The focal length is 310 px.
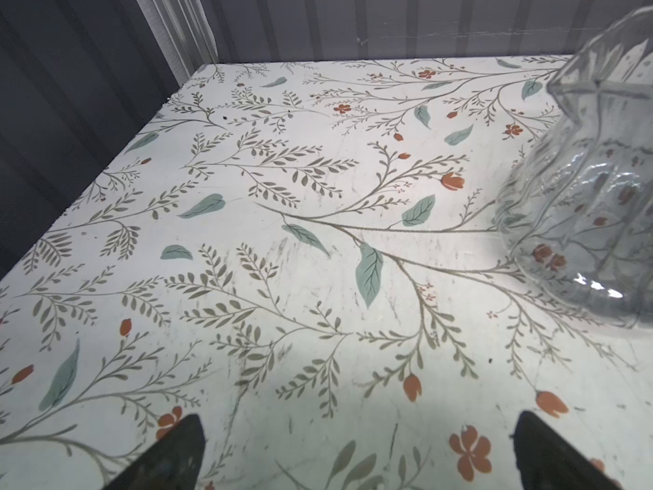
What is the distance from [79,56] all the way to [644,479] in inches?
18.03

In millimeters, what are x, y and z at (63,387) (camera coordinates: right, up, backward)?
(-129, -66, -168)

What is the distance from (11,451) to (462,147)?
0.297 metres

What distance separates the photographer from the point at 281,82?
0.332 meters

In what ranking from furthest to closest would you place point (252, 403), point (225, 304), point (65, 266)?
point (65, 266), point (225, 304), point (252, 403)

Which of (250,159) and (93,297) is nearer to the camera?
(93,297)

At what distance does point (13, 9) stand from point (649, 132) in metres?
0.397

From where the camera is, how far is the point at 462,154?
0.730ft

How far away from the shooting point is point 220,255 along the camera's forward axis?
0.203 meters

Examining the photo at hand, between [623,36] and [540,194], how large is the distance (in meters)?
0.063

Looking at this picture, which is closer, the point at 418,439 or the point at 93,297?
the point at 418,439

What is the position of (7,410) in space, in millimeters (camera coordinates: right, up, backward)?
(-153, -75, -166)

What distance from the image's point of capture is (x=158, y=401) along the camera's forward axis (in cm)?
15.4

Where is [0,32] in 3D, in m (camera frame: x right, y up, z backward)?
(-0.233, 0.143, -0.256)

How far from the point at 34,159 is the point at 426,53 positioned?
39.0 centimetres

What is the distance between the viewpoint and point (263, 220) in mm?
216

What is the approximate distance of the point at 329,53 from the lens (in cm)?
39.4

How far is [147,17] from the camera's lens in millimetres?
373

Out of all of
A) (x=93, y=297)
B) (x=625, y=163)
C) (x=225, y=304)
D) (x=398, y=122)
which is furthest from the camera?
(x=398, y=122)

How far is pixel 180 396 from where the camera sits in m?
0.153

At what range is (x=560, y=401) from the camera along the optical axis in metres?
0.120

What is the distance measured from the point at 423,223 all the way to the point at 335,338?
3.40 inches

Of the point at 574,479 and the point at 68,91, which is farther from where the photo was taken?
the point at 68,91
